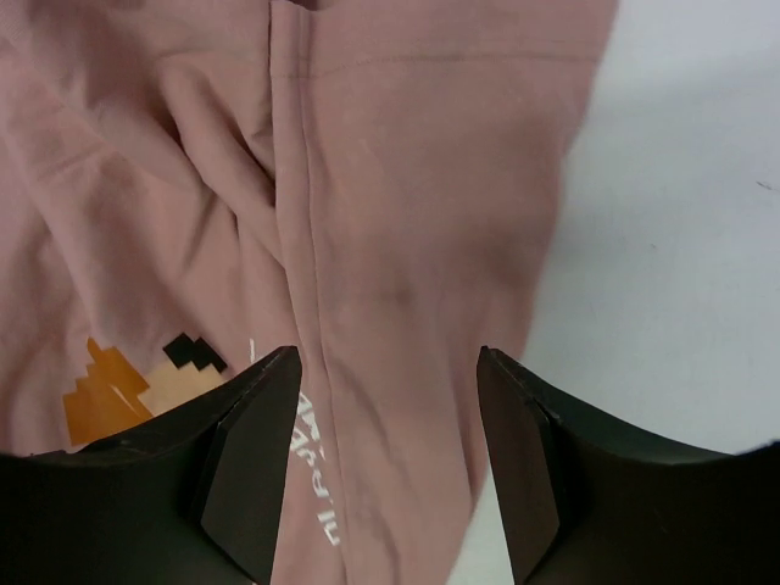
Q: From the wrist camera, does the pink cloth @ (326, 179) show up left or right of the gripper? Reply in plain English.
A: In the photo, the pink cloth is found to the left of the gripper.
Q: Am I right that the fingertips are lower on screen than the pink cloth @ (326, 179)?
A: Yes.
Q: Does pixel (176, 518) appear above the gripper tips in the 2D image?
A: No.
